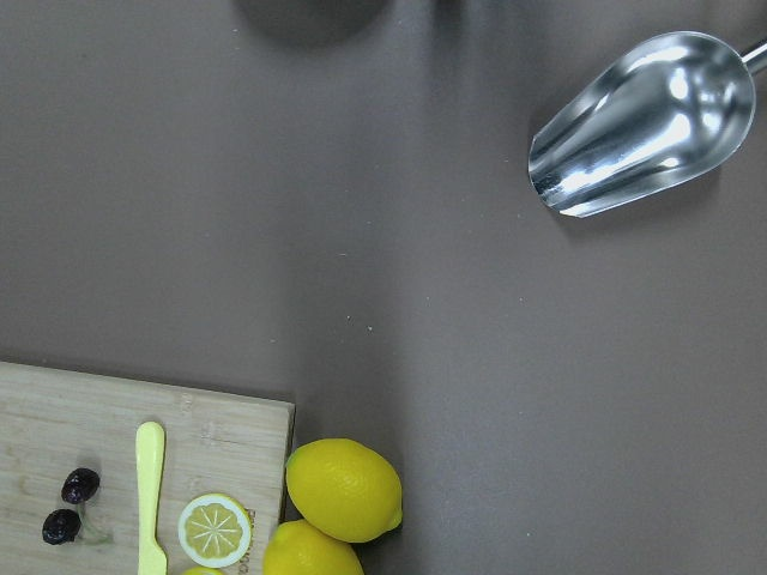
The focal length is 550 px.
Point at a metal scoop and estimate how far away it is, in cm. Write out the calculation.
Location: (666, 113)
Opposite edges: (626, 54), (678, 184)
Apparent span = sqrt((678 - 626)^2 + (184 - 54)^2) = 140 px
Actual span ≈ 9.7 cm
Depth = focal length * actual span / apparent span = 550 * 9.7 / 140 = 38.1 cm
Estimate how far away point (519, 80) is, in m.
0.422
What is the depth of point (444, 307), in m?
0.432
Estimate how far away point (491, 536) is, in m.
0.430
